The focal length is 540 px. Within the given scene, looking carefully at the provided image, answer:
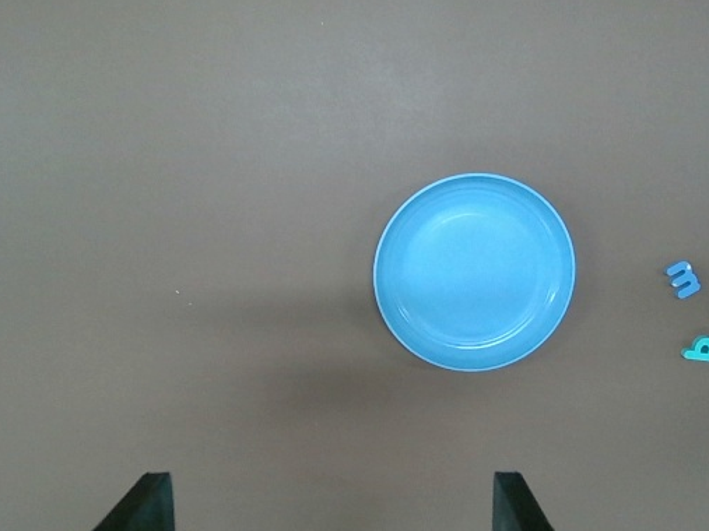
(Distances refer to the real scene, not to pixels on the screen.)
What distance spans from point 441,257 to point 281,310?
17.2cm

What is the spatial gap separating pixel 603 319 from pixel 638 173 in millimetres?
151

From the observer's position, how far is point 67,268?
1.844 ft

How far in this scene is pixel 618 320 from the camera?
55.3 cm

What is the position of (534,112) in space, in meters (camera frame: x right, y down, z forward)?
(0.176, -0.149, 0.525)

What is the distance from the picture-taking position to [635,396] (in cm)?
56.4

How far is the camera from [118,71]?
0.532m

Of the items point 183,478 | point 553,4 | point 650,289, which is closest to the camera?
point 553,4

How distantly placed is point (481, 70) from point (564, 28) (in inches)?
3.42

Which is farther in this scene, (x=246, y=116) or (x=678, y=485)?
(x=678, y=485)

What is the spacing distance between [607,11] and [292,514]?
2.000 feet

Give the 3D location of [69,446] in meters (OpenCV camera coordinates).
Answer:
(-0.311, 0.198, 0.589)

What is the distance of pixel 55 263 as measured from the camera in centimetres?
56.1

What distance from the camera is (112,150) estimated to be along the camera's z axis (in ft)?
1.781

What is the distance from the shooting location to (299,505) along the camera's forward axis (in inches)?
23.35

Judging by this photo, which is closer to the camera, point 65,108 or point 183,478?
point 65,108

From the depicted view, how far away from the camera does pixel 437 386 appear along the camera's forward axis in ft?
1.864

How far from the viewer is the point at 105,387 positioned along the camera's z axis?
579mm

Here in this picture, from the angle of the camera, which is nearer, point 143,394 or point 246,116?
point 246,116

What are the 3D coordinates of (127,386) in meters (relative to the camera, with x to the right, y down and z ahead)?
(-0.241, 0.129, 0.578)

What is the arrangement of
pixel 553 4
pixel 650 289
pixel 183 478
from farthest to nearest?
pixel 183 478
pixel 650 289
pixel 553 4

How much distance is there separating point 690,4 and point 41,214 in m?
0.666

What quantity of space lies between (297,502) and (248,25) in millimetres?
497
